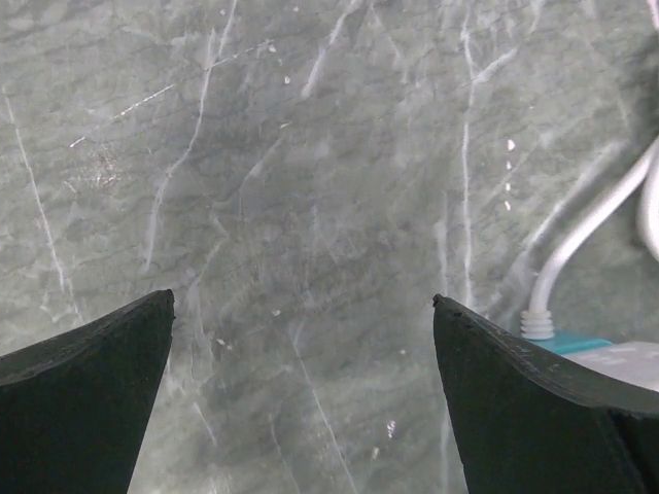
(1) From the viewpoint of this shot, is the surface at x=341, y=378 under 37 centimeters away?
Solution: Yep
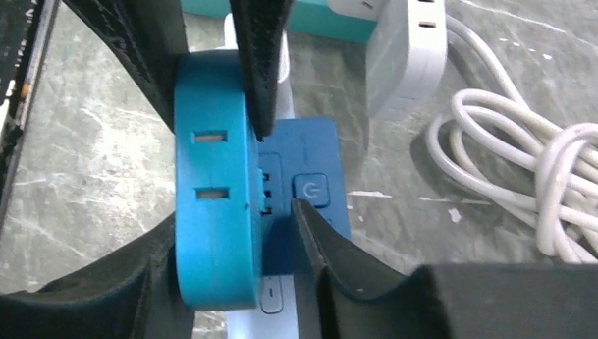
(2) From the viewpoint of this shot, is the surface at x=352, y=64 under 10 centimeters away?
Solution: Nope
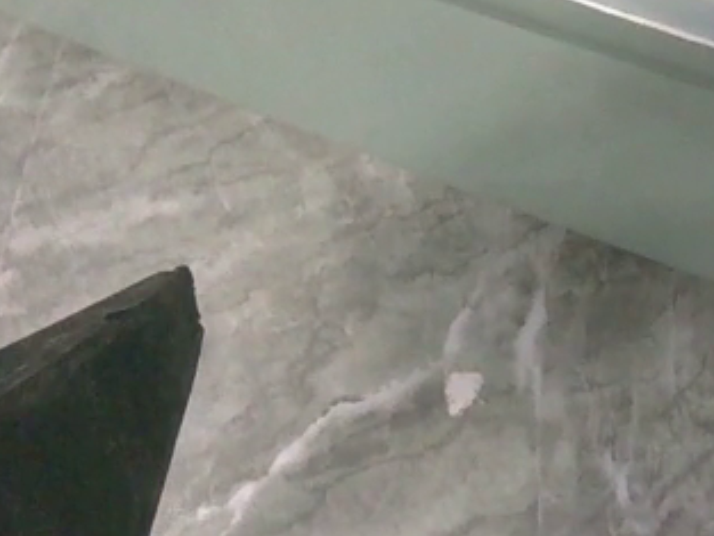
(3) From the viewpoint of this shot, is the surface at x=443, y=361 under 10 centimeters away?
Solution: Nope
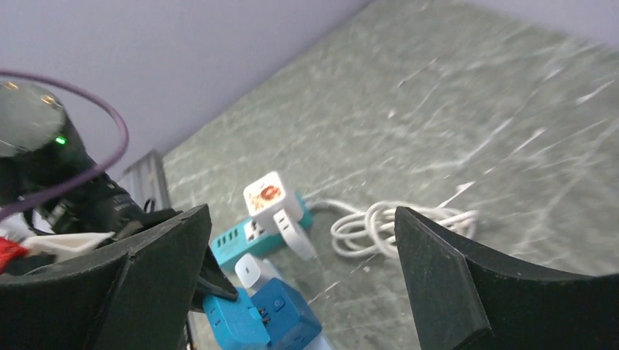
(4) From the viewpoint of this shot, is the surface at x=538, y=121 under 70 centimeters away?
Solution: Yep
